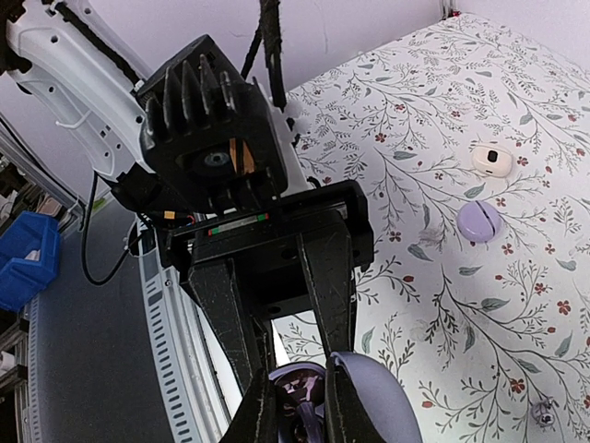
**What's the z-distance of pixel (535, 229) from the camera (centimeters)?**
The depth is 28.8 cm.

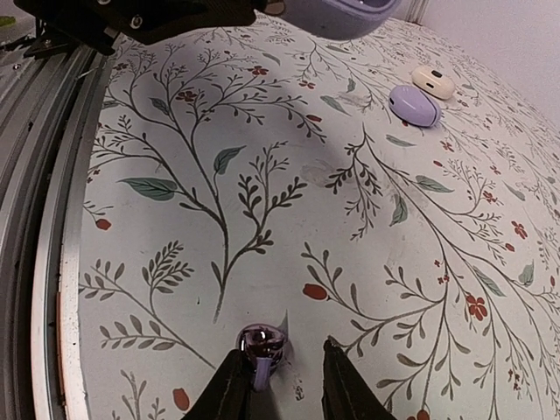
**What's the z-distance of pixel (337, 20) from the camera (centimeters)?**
The depth is 6.3 cm.

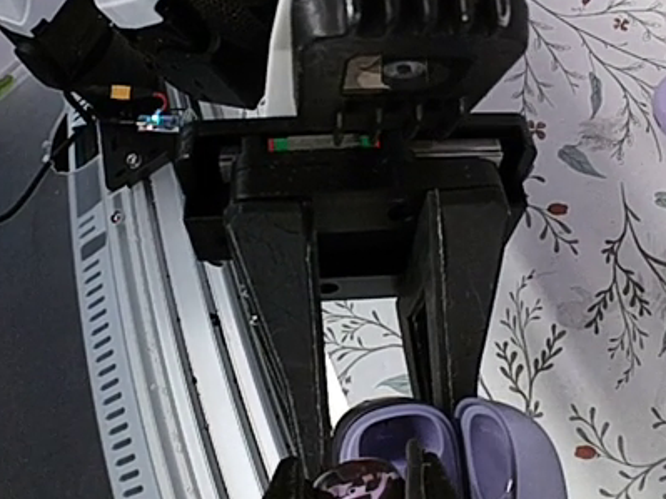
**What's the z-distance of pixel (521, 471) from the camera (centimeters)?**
The depth is 10.2 cm.

